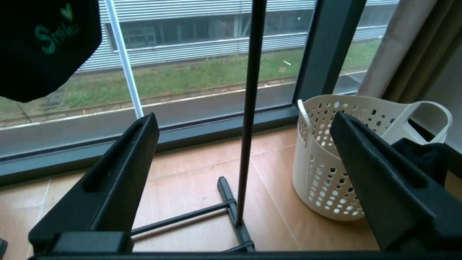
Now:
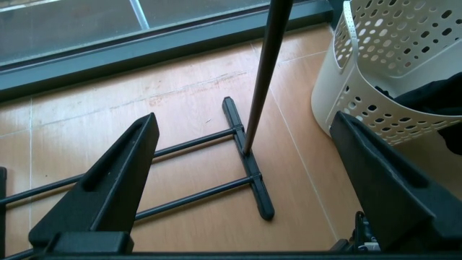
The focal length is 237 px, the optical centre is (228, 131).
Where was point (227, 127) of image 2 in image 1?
[221, 201]
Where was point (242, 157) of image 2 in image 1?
[235, 227]
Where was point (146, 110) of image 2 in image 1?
[152, 188]
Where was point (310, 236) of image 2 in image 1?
out of view
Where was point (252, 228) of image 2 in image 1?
out of view
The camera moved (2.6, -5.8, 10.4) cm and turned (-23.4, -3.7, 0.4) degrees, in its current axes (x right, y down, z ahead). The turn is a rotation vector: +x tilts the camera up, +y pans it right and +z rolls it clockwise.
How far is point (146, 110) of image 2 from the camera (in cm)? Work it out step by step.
In image 1: (152, 188)
Lens distortion: small
With the camera's turn undone = (152, 188) rotated by (23.4, 3.7, -0.4) degrees = (170, 90)
Shift in x = 170 − 146 = 24 px
Pixels from centre = 170 − 228 = -58 px
Depth = (focal length × move right − pixels from centre × move ahead) ÷ shift = (237 × 2.6 − (-58) × 10.4) ÷ 24 = (616.2 − (-603.2)) ÷ 24 = 1219.4 ÷ 24 = 50.8 cm
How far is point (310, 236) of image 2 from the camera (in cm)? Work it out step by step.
In image 1: out of view, so can't triangulate
Estimated depth ≈ 40.2 cm
